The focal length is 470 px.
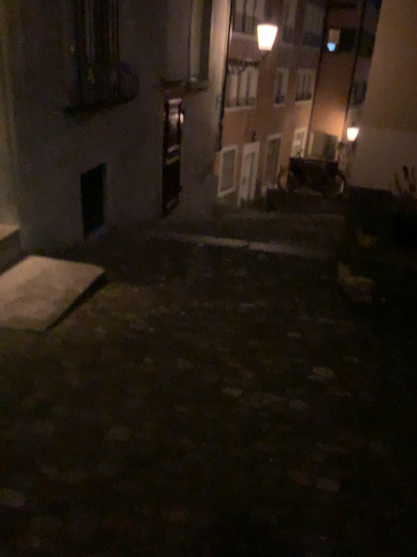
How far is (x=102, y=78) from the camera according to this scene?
4.34 metres

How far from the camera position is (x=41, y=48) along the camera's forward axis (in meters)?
3.50

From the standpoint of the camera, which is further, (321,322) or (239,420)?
(321,322)

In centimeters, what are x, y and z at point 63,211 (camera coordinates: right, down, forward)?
(-130, -55, 419)

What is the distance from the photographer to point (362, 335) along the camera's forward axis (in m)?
3.15

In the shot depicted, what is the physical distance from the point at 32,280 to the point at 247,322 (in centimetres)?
153

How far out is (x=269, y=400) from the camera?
2281 mm

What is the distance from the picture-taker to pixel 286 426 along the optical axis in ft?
6.89

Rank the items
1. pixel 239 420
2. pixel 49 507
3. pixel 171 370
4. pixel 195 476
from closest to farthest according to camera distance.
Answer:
pixel 49 507 → pixel 195 476 → pixel 239 420 → pixel 171 370

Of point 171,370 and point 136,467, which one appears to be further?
point 171,370

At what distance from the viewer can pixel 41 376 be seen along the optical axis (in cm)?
226

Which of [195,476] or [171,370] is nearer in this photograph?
[195,476]

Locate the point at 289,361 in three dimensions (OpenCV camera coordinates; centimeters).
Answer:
(47, 51, 269)

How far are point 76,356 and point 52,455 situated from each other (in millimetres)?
750

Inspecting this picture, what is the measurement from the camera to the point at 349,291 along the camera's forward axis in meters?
3.85

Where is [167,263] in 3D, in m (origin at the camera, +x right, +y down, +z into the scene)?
(-0.37, -0.08, 4.32)

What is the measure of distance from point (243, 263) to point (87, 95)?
211 cm

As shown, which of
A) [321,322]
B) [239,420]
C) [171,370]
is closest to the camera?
[239,420]

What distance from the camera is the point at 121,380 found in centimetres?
231

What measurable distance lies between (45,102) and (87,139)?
0.88 m

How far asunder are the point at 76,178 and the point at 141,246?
0.92 metres

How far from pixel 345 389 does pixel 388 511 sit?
81cm

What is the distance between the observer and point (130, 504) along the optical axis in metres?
1.58
